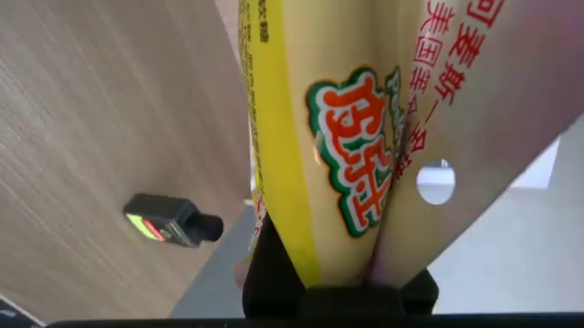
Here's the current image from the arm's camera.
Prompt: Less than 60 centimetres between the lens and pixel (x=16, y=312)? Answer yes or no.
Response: Yes.

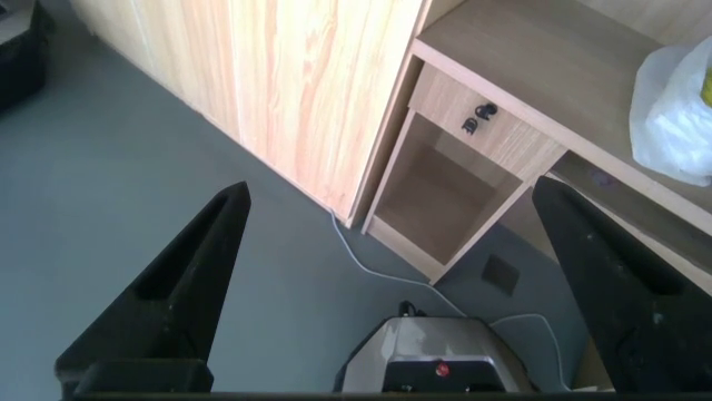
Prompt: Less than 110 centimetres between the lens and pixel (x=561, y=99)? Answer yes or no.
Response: Yes.

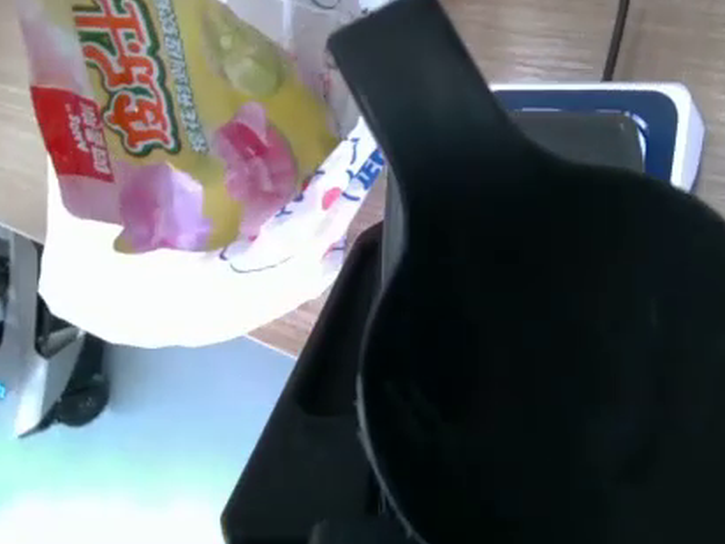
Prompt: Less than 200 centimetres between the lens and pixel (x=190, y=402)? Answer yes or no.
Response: Yes.

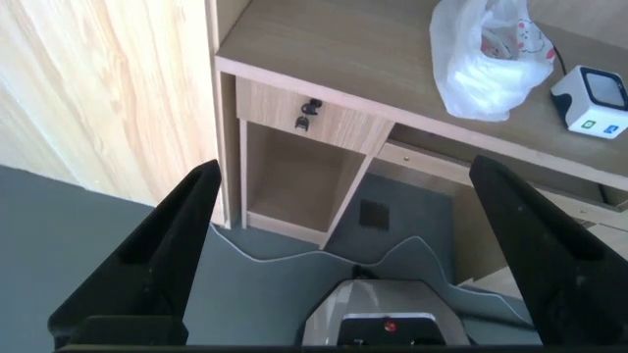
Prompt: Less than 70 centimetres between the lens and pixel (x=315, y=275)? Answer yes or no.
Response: No.

